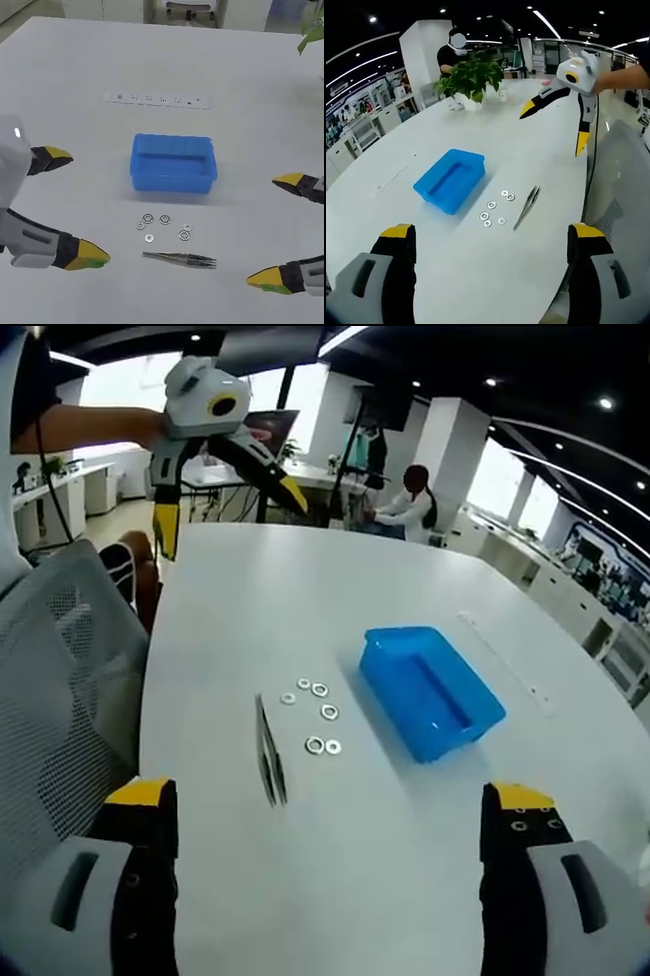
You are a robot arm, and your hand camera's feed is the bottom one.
how much behind the point at (176, 664) is the person located at (412, 501)
(a) 172 cm (b) 96 cm
-> a
Is the washers located at (330, 712) located more distant from the camera compared to the point at (465, 475)?
(a) No (b) Yes
-> a
Distance to the point at (539, 599) exceeds distance to the point at (303, 739) by how much?
(a) 99 cm (b) 181 cm
-> b
Depth of the point at (368, 618) from the viewer?
(a) 47 cm (b) 94 cm
-> a
please estimate depth for the point at (506, 458)
(a) 363 cm (b) 257 cm
-> a
What's the camera depth reading for the point at (159, 442)?
(a) 9 cm (b) 19 cm
-> b
Give the 3D distance separating the point at (465, 475) and the person located at (412, 501).
(a) 58 cm (b) 122 cm (c) 256 cm (d) 535 cm
-> c
